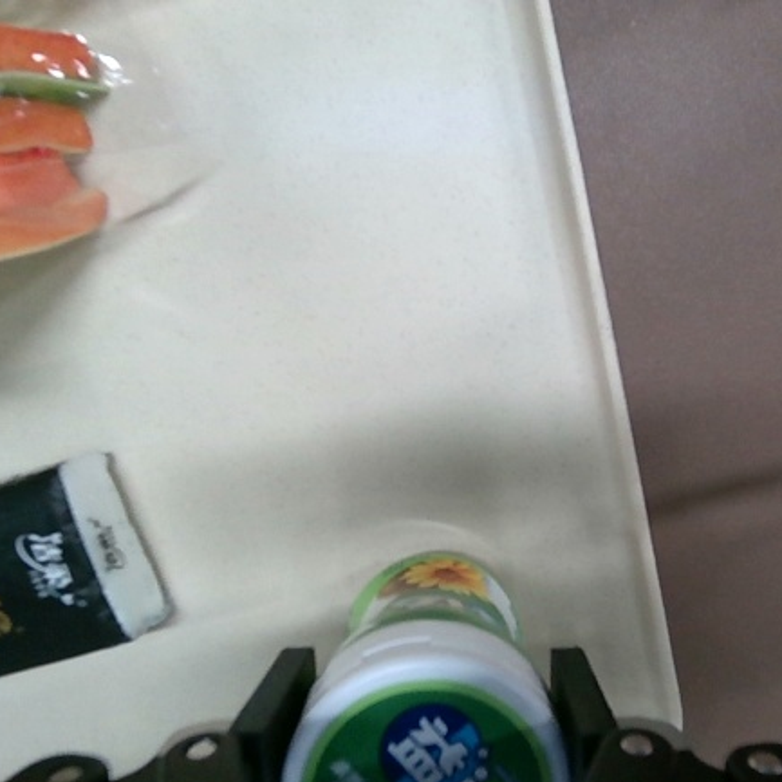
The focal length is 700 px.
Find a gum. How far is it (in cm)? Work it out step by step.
Location: (427, 739)
Edge pixels: (304, 707), (551, 707)
Apparent size = 551 − 304 = 247 px
Actual size ≈ 4.4 cm
Distance from the camera = focal length × actual size ÷ apparent size = 700 × 4.4 ÷ 247 = 12.5 cm
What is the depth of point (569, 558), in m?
0.21
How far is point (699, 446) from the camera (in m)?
0.20
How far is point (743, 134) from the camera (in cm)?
18.5
